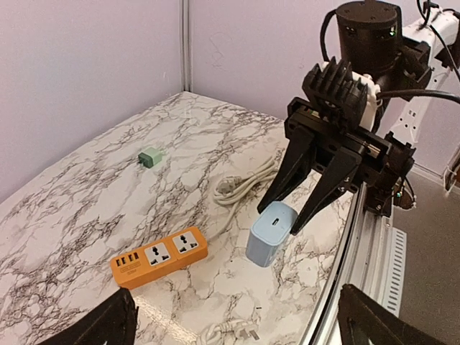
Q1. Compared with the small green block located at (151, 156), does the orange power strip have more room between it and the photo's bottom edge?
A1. no

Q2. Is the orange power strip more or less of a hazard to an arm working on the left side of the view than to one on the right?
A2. more

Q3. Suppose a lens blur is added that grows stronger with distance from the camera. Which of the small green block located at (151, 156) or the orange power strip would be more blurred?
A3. the small green block

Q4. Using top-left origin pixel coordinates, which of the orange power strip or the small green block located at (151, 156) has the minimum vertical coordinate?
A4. the small green block

